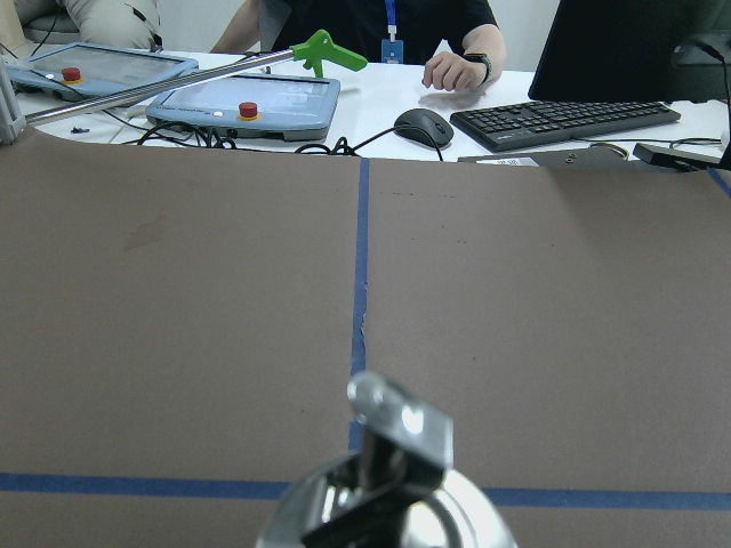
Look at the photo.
Tell me the distance between the camera and the spot at (417,363). Give it in cm. Reply in plain English.
=> From where the picture was taken, the spot at (417,363) is about 36.0cm away.
From the camera's point of view, which is nearer: the spot at (131,470) or the spot at (472,137)? Reply in plain English.
=> Comparing how far the spot at (131,470) and the spot at (472,137) are from the camera, the nearer is the spot at (131,470).
Estimate how far from the lens the spot at (711,235) is. Give it in cm. Reply in plain English.
=> Looking through the camera, the spot at (711,235) is about 50.9cm away.
Is the spot at (524,361) or the spot at (592,134) the nearer one? Reply in plain English.
=> Of the spot at (524,361) and the spot at (592,134), the shallower in depth is the spot at (524,361).
